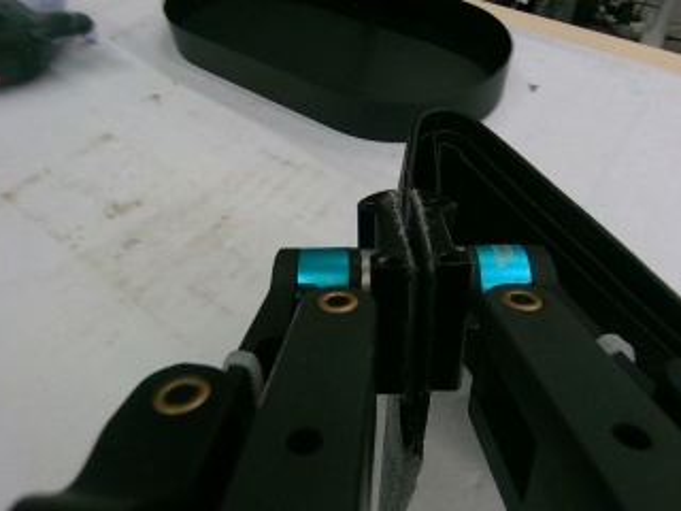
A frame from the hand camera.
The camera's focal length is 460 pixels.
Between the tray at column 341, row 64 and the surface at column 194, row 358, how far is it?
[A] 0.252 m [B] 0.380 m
A
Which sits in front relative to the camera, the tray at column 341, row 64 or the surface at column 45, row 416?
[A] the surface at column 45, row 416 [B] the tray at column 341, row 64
A
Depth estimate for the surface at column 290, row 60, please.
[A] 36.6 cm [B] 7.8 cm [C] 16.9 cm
A
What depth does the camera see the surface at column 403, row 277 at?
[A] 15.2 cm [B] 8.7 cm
B
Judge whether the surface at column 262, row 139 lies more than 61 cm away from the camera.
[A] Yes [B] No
B
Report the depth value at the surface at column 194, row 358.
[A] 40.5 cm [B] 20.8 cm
B
